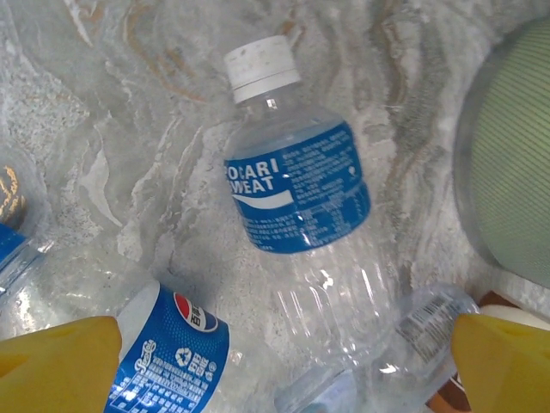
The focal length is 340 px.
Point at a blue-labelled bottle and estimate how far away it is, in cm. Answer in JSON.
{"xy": [295, 171], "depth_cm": 13.4}
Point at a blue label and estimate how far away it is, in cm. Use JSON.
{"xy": [301, 194], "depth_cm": 13.6}
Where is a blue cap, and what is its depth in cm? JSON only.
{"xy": [10, 240], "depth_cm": 12.9}
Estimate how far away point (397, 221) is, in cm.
24.0
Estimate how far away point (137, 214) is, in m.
0.173
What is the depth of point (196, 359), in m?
0.143
